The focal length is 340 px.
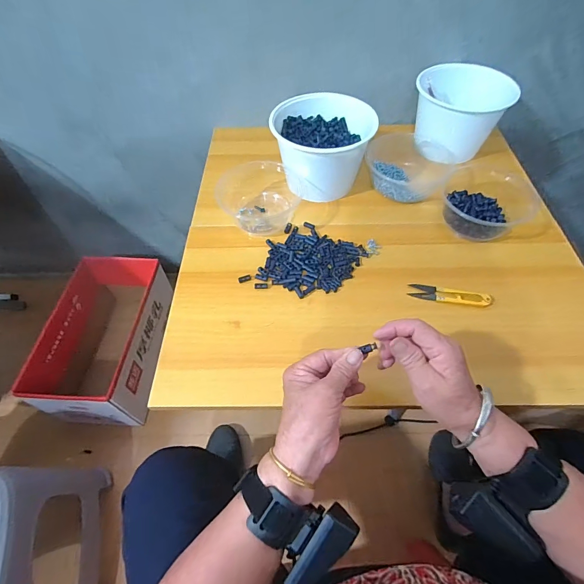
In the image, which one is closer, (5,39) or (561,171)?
(5,39)

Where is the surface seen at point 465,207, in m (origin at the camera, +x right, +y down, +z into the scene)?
(0.260, -0.126, 0.518)

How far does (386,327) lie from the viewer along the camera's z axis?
31.9 centimetres

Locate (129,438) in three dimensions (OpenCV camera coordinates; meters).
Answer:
(-0.394, 0.355, 0.834)

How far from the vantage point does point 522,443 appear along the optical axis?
11.25 inches

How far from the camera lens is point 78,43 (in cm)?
62.3

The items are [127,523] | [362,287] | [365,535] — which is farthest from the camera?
[365,535]

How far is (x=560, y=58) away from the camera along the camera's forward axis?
0.59 meters

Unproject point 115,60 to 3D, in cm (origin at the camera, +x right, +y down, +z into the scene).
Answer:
(-33.5, -43.7, 65.2)

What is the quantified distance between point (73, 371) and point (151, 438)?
0.25 meters

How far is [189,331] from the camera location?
44.4 centimetres

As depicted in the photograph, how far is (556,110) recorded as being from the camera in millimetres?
660

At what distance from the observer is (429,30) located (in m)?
0.56

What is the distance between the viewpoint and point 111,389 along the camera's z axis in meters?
0.71

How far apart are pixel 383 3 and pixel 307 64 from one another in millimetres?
147

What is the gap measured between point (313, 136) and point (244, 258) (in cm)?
22.5

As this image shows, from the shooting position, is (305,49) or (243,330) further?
(305,49)

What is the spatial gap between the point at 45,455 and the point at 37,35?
2.882 ft

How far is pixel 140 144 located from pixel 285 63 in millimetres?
361

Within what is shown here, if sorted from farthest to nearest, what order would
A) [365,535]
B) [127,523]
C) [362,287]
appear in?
[365,535] > [362,287] > [127,523]

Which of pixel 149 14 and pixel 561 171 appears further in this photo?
pixel 561 171

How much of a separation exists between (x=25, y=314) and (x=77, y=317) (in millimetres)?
315

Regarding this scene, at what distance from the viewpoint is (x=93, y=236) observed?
3.186ft
